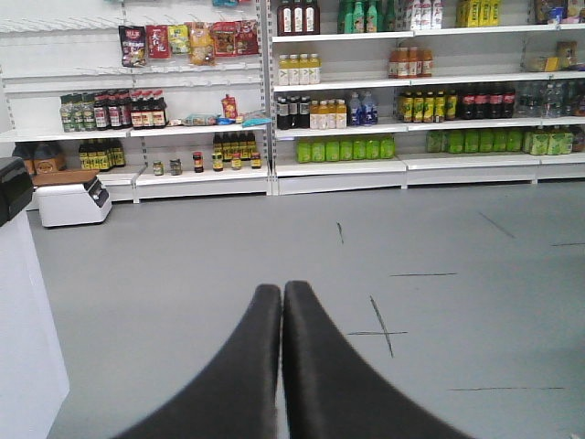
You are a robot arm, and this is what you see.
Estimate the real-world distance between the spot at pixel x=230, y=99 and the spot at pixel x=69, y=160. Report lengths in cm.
128.0cm
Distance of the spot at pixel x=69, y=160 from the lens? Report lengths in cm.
333.9cm
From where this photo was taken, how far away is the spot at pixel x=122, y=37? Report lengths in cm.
300.2cm
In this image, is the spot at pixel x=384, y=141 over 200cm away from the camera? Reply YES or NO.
YES
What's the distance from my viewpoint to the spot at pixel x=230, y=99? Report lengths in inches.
125.4in
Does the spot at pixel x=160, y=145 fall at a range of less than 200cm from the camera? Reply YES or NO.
NO
